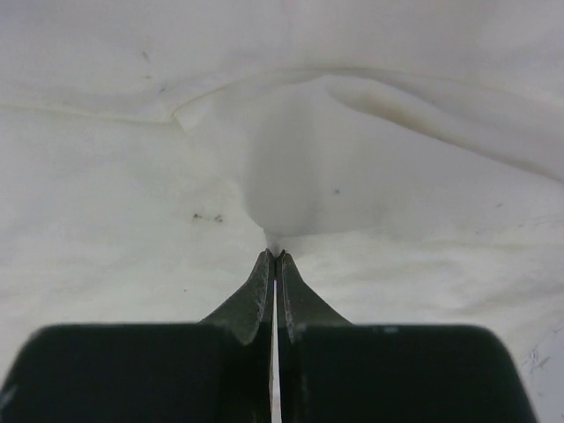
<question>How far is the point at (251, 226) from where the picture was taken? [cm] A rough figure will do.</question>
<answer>18</answer>
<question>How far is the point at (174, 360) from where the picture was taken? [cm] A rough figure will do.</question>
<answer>3</answer>
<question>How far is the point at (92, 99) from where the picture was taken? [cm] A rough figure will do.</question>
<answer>15</answer>
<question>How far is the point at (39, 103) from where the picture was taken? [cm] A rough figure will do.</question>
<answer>15</answer>
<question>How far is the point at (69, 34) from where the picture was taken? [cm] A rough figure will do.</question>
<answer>14</answer>
